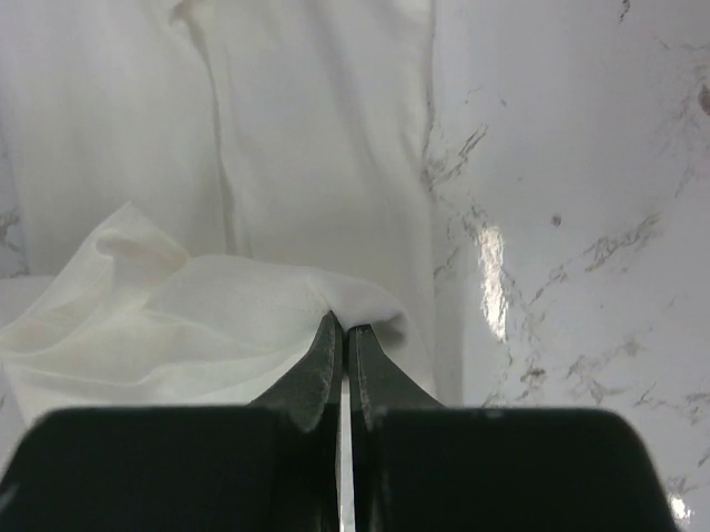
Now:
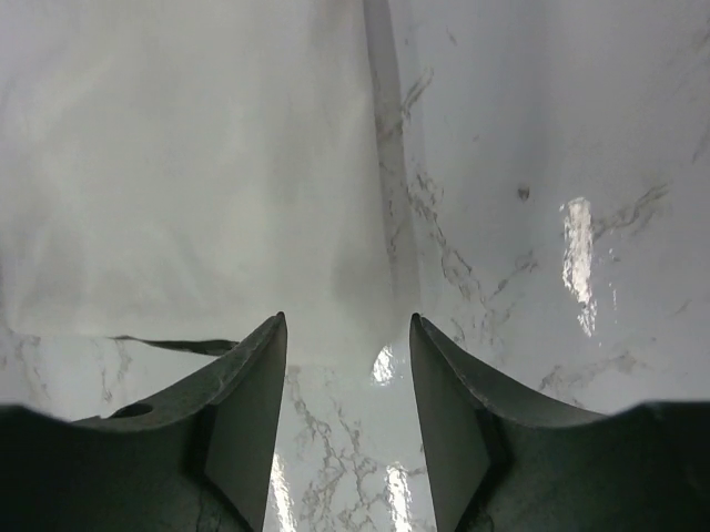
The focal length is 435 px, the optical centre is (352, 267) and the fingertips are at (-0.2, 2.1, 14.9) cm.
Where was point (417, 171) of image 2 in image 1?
[472, 203]
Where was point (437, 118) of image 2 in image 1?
[490, 162]
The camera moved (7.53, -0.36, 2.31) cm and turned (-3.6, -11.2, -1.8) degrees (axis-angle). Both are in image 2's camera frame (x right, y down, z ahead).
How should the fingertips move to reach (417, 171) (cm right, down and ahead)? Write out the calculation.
In image 1: (472, 203)
Lens distortion: small
Without the rotation = (472, 203) rotated by (3.6, 11.2, 1.8) degrees = (575, 174)
Disparity in x = 575 - 417 = 158 px
Pixels from centre = 575 - 352 = 223 px
Depth = (focal length * move right - pixels from centre * move ahead) / disparity = (435 * 7.53 - 223 * 2.31) / 158 = (3275.55 - 515.13) / 158 = 2760.42 / 158 = 17.5 cm
Right of the camera = (x - centre x) * depth / focal length = (417 - 352) * 17.5 / 435 = 2.6 cm
Down from the camera = (y - centre y) * depth / focal length = (171 - 267) * 17.5 / 435 = -3.9 cm
From the fingertips = (right, down, depth) - fingertips = (2.6, -3.9, 17.5) - (-0.2, 2.1, 14.9) = (2.8, -6.0, 2.6) cm
Between the fingers? no
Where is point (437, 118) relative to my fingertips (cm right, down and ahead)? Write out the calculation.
In image 1: (490, 162)
Lens distortion: small
Without the rotation = (490, 162) rotated by (3.6, 11.2, 1.8) degrees = (599, 128)
Disparity in x = 599 - 437 = 162 px
Pixels from centre = 599 - 352 = 247 px
Depth = (focal length * move right - pixels from centre * move ahead) / disparity = (435 * 7.53 - 247 * 2.31) / 162 = (3275.55 - 570.57) / 162 = 2704.98 / 162 = 16.7 cm
Right of the camera = (x - centre x) * depth / focal length = (437 - 352) * 16.7 / 435 = 3.3 cm
Down from the camera = (y - centre y) * depth / focal length = (118 - 267) * 16.7 / 435 = -5.7 cm
From the fingertips = (right, down, depth) - fingertips = (3.3, -5.7, 16.7) - (-0.2, 2.1, 14.9) = (3.5, -7.8, 1.8) cm
Between the fingers? no
